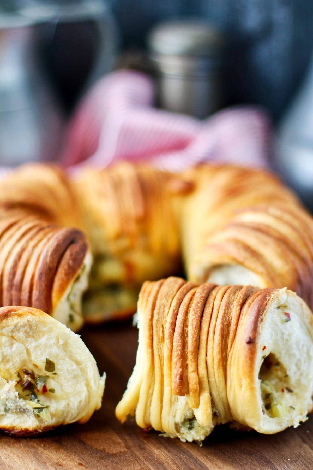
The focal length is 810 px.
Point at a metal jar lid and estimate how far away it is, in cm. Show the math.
Location: (186, 48)
Opposite edges: (148, 46), (222, 49)
Size in pixels = √((222 - 148)² + (49 - 46)²) = 74 px
Actual size ≈ 7.4 cm
Depth = focal length × actual size / size in pixels = 810 × 7.4 / 74 = 81.0 cm
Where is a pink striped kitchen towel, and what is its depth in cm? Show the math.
Location: (159, 129)
Opposite edges: (72, 119), (267, 141)
Size in pixels = √((267 - 72)² + (141 - 119)²) = 196 px
Actual size ≈ 18.8 cm
Depth = focal length × actual size / size in pixels = 810 × 18.8 / 196 = 77.7 cm
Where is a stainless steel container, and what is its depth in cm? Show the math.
Location: (187, 66)
Opposite edges: (177, 21), (200, 118)
Size in pixels = √((200 - 177)² + (118 - 21)²) = 100 px
Actual size ≈ 10.0 cm
Depth = focal length × actual size / size in pixels = 810 × 10.0 / 100 = 81.0 cm
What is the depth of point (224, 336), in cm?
49.7
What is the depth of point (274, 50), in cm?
86.1
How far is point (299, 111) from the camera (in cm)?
73.2
